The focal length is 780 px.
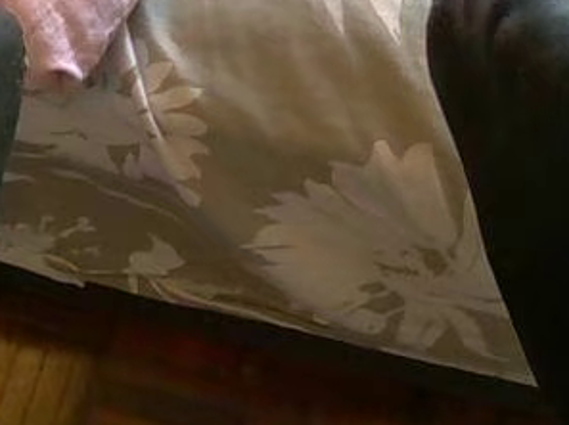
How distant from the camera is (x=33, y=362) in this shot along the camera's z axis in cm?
66.3

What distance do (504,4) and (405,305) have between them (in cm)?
32.1

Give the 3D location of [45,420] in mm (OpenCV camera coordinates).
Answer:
(-202, 173, 650)

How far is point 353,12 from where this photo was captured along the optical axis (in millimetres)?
297

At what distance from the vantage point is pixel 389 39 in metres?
0.30

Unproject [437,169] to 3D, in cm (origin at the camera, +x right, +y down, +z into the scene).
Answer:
(6.0, -1.8, 31.1)

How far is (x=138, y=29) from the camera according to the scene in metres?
0.29

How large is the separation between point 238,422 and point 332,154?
407mm

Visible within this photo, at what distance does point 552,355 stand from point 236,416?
60.9 cm

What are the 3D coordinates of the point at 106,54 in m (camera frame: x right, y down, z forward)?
(-0.070, -0.062, 0.290)

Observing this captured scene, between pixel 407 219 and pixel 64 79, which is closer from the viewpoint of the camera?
pixel 64 79

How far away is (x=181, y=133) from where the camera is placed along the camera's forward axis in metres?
0.31

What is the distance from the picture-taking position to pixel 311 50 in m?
0.30

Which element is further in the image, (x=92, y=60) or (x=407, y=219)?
(x=407, y=219)

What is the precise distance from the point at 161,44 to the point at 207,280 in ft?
0.55

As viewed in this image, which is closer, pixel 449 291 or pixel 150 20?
pixel 150 20

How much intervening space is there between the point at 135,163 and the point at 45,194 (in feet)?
0.25

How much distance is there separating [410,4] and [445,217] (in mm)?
89

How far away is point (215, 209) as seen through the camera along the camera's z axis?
1.122 ft

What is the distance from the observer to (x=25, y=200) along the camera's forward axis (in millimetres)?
393

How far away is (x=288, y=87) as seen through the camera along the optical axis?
0.30 metres
